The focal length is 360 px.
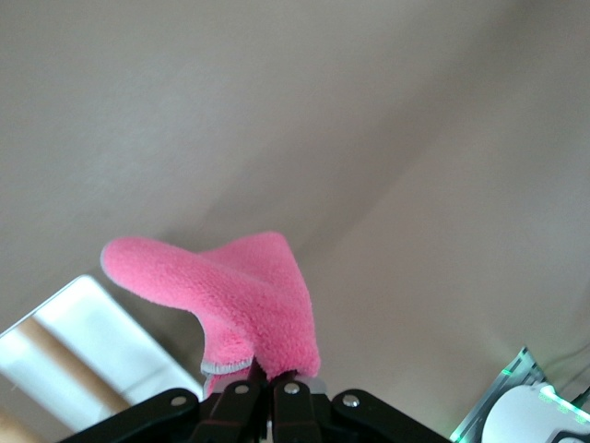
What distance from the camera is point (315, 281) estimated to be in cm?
43.6

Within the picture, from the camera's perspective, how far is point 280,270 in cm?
15.4

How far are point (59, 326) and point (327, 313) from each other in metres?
0.285

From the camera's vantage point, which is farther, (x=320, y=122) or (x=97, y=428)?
(x=320, y=122)

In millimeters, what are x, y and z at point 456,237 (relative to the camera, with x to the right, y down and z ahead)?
(229, 18, 514)

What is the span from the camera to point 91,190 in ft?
1.133

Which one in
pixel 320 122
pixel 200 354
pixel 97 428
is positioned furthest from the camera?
pixel 320 122

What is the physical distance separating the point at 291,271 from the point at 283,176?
0.892 ft

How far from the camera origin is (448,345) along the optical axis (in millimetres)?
521

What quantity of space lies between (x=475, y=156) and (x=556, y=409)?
1.306 ft

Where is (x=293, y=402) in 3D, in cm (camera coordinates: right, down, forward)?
(-0.1, 5.4, 10.8)

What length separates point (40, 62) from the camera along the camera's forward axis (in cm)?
32.5

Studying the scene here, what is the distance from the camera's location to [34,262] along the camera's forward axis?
331 millimetres

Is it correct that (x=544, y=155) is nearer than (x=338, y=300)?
No

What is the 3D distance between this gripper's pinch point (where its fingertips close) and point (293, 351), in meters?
0.038

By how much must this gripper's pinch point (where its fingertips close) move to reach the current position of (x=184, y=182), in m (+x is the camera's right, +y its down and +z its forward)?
(-0.109, -0.108, 0.212)

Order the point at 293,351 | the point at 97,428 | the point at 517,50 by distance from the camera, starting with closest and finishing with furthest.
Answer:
the point at 97,428
the point at 293,351
the point at 517,50

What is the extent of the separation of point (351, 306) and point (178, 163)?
0.270m

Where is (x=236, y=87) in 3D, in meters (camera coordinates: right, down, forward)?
(-0.067, -0.151, 0.390)

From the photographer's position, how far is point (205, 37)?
37.6cm

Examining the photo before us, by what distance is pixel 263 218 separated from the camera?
0.409 m

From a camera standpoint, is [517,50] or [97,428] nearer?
[97,428]

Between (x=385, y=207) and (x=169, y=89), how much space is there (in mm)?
292

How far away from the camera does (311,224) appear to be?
0.431 meters

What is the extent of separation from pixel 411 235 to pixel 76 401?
425 millimetres

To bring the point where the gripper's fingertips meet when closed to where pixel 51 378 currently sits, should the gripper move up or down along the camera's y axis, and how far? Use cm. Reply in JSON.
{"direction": "down", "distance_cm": 8.2}

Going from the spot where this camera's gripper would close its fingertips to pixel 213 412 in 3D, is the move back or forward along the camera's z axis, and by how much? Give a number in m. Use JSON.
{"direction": "back", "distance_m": 0.062}
